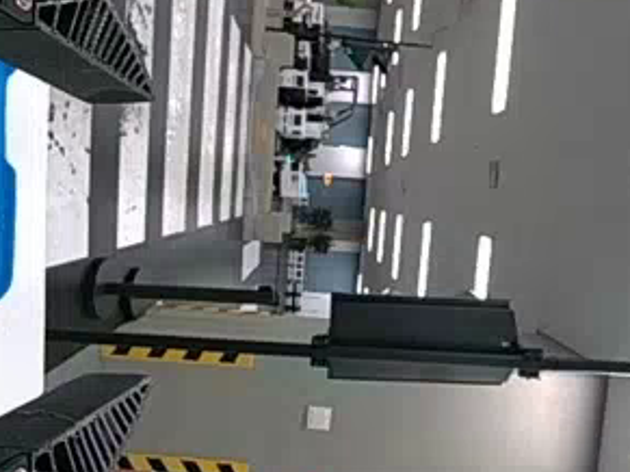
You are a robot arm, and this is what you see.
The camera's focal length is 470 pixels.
Point (475, 278) sits four hundred seventy centimetres from the camera.
For point (293, 273) versus point (572, 187), the deeper object is point (293, 273).
distance from point (293, 273) to point (475, 278) is roughly eight hundred fifty-four centimetres
From point (353, 156) to point (572, 187) it is nine hundred seventy-five centimetres.
